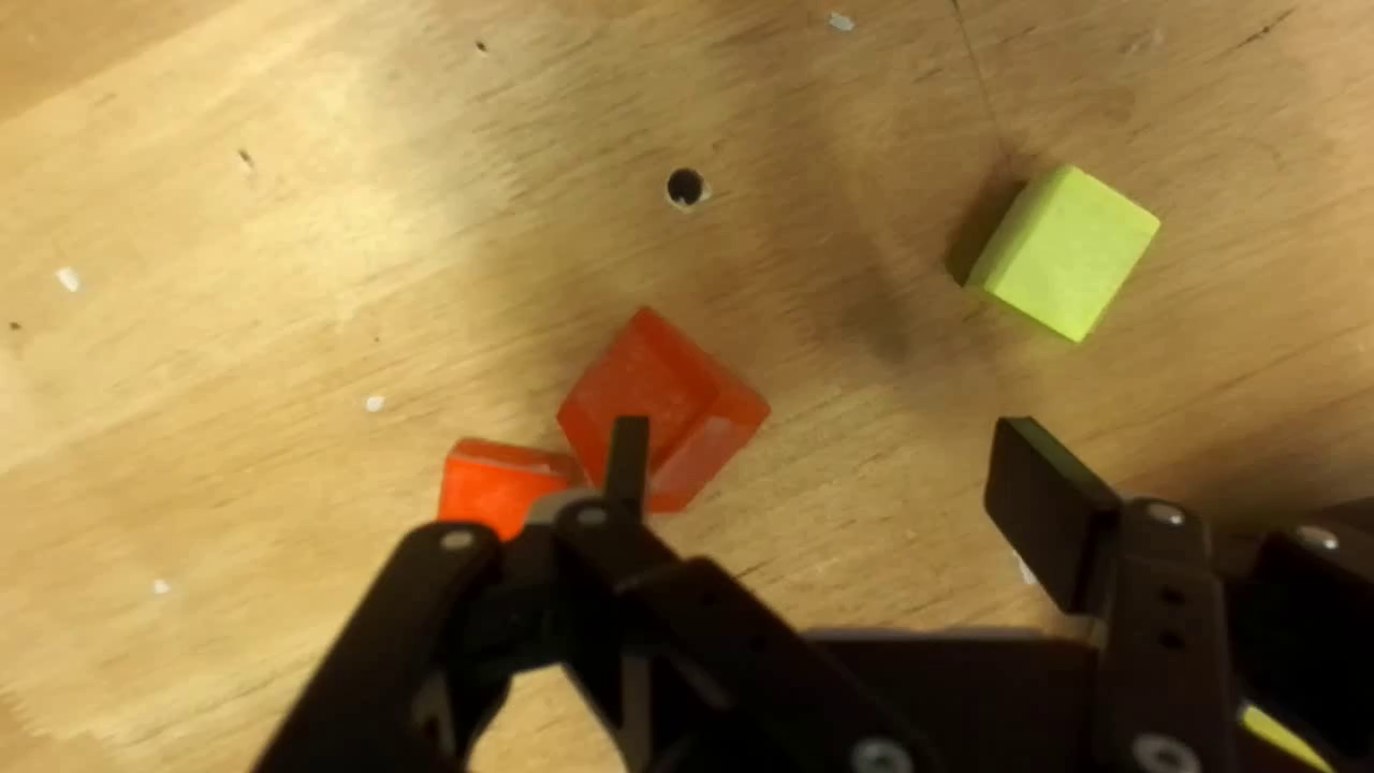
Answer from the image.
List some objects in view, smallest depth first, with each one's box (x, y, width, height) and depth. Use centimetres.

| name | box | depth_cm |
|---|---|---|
| red block | [557, 308, 213, 204] | 17.6 |
| yellow-green block | [968, 165, 191, 176] | 18.4 |
| red block | [437, 438, 144, 102] | 20.4 |

